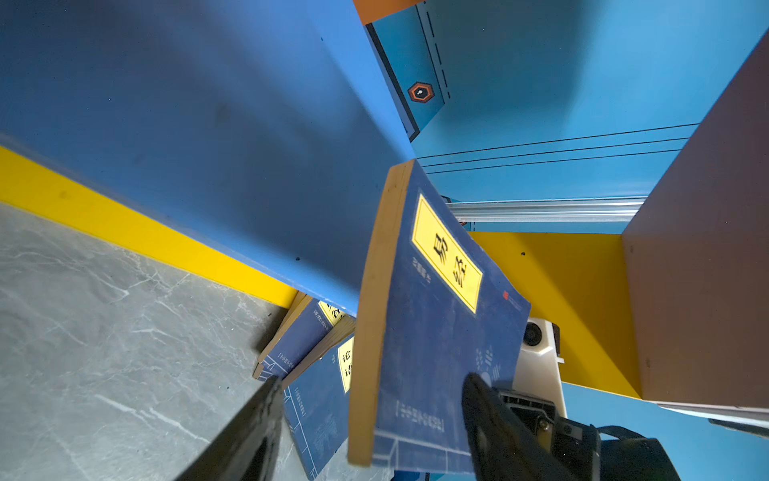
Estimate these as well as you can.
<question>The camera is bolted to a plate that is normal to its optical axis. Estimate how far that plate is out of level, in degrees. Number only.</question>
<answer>65</answer>
